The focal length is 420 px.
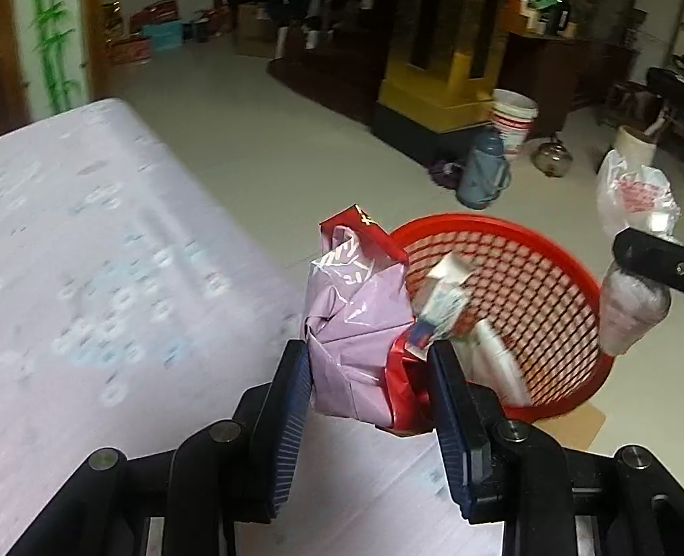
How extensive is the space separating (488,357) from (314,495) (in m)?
0.228

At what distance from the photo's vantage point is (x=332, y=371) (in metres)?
0.114

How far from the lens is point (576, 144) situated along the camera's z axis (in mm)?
2576

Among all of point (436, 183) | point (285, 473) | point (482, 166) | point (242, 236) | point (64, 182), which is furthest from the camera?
point (436, 183)

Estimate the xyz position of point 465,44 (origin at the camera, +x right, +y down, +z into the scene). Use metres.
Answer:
(0.555, -1.067, 1.627)

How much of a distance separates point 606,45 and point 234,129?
144.29 inches

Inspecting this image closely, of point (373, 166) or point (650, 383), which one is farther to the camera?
point (373, 166)

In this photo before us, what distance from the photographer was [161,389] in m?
0.252

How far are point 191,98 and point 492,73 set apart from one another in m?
1.951

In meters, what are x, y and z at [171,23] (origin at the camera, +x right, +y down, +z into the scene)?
(-1.751, -2.457, 3.301)

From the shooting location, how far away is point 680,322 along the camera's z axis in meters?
1.367

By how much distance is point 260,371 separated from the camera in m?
0.265

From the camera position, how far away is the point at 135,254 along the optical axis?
343mm

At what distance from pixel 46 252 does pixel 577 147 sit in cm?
309.2

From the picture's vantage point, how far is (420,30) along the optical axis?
1.701 meters

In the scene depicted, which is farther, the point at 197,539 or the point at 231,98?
the point at 231,98

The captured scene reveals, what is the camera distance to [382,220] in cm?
168.3

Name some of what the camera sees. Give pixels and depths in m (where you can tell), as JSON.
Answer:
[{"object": "red mesh basket", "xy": [515, 268]}, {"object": "table", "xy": [36, 282], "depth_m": 0.305}, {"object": "bag", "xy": [633, 201], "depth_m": 0.156}]
